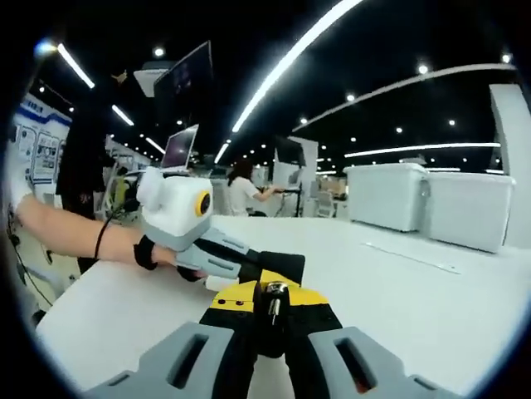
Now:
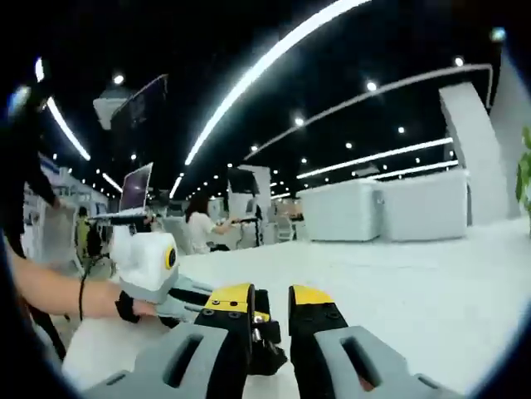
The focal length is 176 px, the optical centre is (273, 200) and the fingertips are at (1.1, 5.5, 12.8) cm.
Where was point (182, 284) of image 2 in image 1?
[211, 236]
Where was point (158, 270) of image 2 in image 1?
[186, 214]
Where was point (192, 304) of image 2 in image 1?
[217, 258]
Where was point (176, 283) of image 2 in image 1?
[205, 234]
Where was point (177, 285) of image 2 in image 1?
[206, 236]
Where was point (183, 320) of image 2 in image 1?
[204, 273]
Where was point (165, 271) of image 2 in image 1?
[194, 217]
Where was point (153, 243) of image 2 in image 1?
[184, 186]
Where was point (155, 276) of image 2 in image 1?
[182, 220]
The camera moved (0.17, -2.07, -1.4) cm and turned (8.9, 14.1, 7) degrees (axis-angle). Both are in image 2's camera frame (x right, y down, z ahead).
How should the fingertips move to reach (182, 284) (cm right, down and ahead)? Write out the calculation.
Match in image 1: (211, 236)
Lens distortion: too large to triangulate
Depth by eye ~ 18.8 cm
Right of the camera ~ -11.9 cm
Down from the camera ~ 11.0 cm
Offset = (right, down, depth) - fingertips = (-11.9, 11.0, 18.8) - (1.1, 5.5, 12.8) = (-13.0, 5.5, 6.0) cm
Would the fingertips close on that exact spot? no
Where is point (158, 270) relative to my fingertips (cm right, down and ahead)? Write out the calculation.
Match in image 1: (186, 214)
Lens distortion: too large to triangulate
Depth by eye ~ 13.7 cm
Right of the camera ~ -11.5 cm
Down from the camera ~ 7.0 cm
Offset = (right, down, depth) - fingertips = (-11.5, 7.0, 13.7) - (1.1, 5.5, 12.8) = (-12.6, 1.5, 0.9) cm
Would the fingertips close on that exact spot? no
